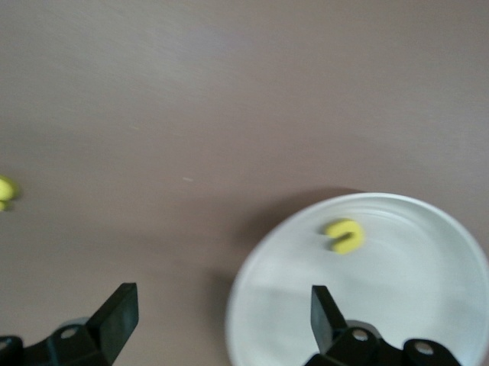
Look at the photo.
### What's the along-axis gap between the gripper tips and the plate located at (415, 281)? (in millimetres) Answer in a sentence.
The approach-axis offset between the TCP and the plate located at (415, 281) is 67 mm.

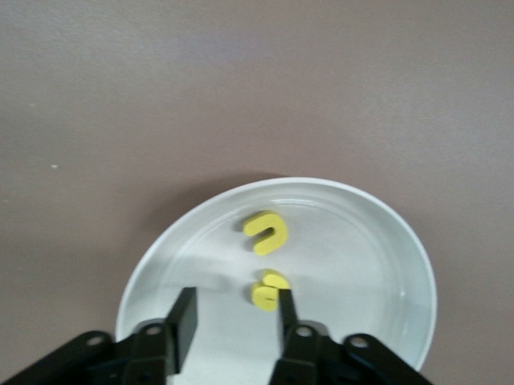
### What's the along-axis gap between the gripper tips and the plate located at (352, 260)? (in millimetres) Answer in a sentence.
The approach-axis offset between the TCP and the plate located at (352, 260) is 43 mm.

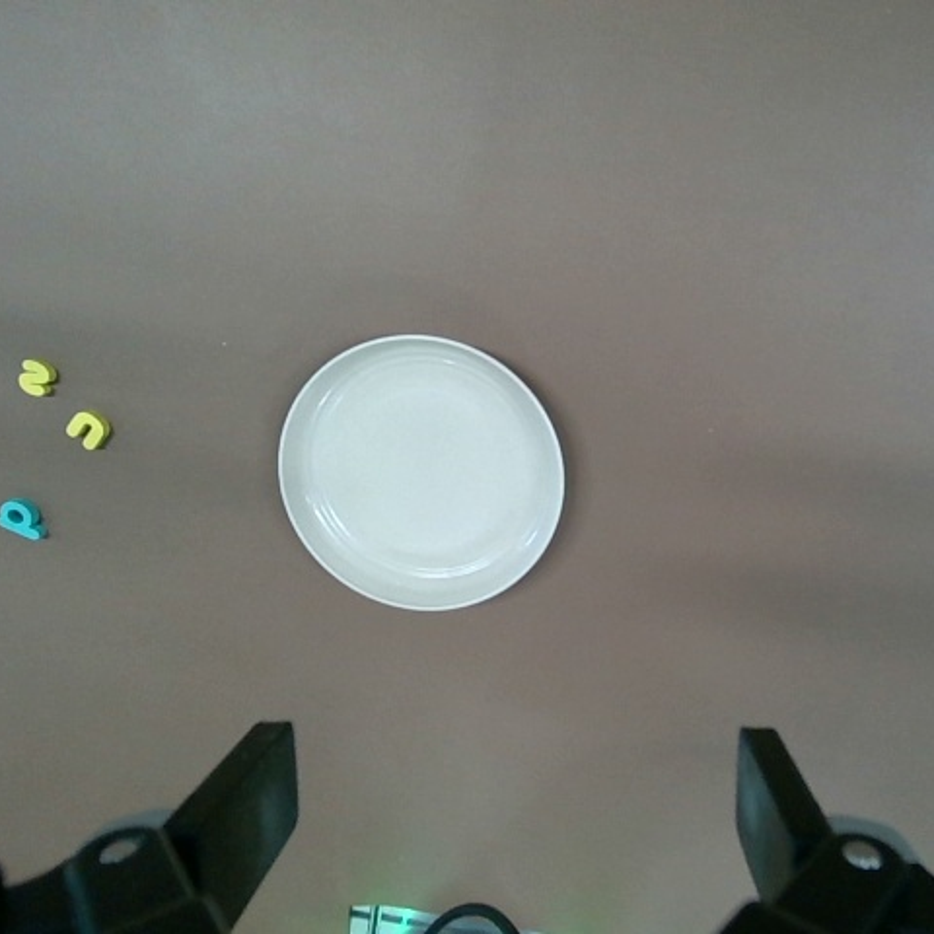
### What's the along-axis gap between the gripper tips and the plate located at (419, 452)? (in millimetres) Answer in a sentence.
The approach-axis offset between the TCP and the plate located at (419, 452) is 378 mm.

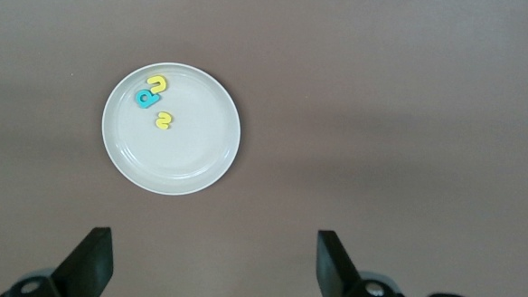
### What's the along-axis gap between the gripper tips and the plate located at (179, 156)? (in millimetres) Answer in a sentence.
The approach-axis offset between the TCP and the plate located at (179, 156) is 366 mm.

